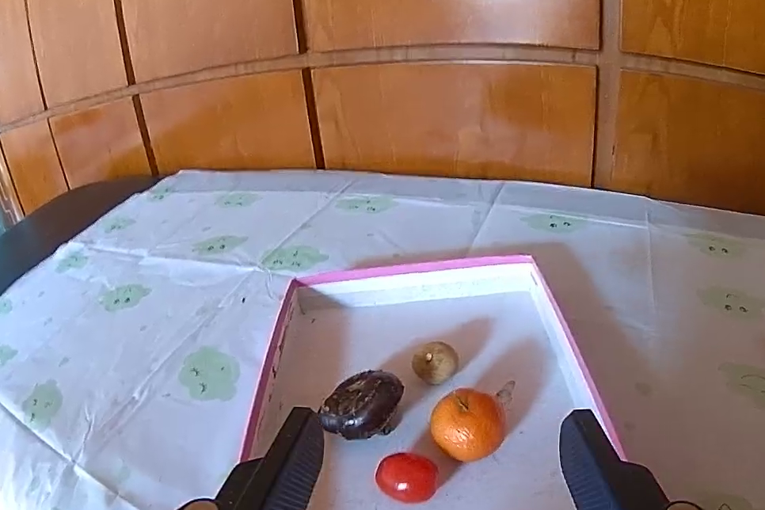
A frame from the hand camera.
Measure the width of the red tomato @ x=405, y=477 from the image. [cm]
My estimate is 3.1 centimeters.
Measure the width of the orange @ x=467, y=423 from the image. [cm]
My estimate is 3.8 centimeters.
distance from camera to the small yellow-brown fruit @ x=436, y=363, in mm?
About 290 millimeters from the camera.
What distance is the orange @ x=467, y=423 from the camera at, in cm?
About 23.7 centimeters from the camera.
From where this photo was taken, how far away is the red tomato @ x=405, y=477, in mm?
The camera is 226 millimeters from the red tomato @ x=405, y=477.
